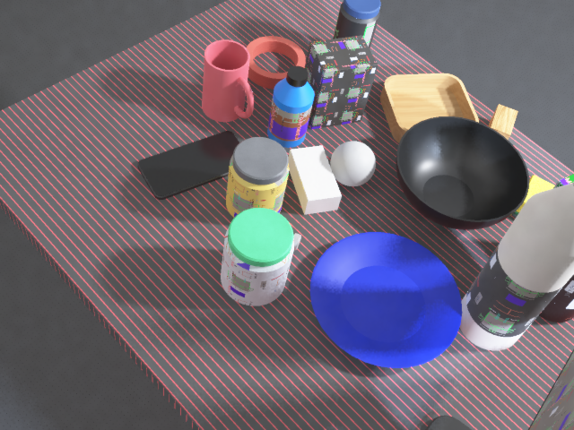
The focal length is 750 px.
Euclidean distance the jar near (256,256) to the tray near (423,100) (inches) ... 19.6
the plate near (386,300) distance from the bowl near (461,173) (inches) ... 10.6
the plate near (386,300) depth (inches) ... 39.3
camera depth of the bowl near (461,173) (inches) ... 45.1
